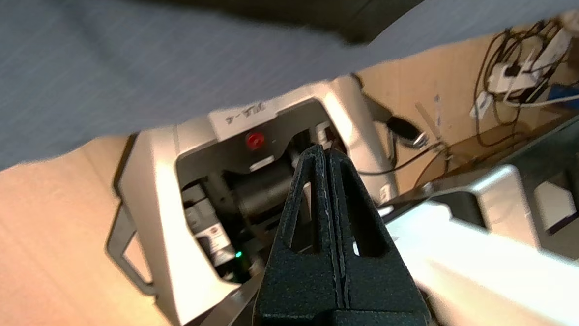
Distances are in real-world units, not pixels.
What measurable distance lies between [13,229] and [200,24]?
781 millimetres

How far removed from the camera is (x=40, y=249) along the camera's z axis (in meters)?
0.699

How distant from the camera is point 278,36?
157 mm

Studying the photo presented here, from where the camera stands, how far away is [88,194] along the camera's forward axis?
70.5 cm

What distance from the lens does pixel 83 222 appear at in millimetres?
716

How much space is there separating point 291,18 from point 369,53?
0.076 m

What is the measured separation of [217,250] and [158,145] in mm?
242

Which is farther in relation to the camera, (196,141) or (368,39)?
(196,141)

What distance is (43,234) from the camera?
2.273 feet

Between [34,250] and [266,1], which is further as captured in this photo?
[34,250]

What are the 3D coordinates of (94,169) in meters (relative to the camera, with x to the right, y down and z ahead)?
(-0.420, 0.015, 0.694)

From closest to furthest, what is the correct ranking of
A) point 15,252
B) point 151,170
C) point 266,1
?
1. point 266,1
2. point 151,170
3. point 15,252

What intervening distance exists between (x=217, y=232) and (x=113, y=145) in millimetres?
309

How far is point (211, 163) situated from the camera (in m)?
0.509

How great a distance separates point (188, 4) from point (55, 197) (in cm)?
73.0

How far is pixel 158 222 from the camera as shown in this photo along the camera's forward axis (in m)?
0.513

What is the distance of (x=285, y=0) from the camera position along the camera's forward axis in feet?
0.467

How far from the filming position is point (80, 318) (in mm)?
774

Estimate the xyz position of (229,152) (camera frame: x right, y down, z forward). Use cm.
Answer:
(-9.5, -1.7, 51.2)

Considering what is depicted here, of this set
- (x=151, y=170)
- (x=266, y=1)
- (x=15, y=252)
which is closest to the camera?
(x=266, y=1)

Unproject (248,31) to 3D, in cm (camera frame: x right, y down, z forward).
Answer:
(-1.9, -6.0, 14.8)

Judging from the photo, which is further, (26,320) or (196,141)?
(26,320)

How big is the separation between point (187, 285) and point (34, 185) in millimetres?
396
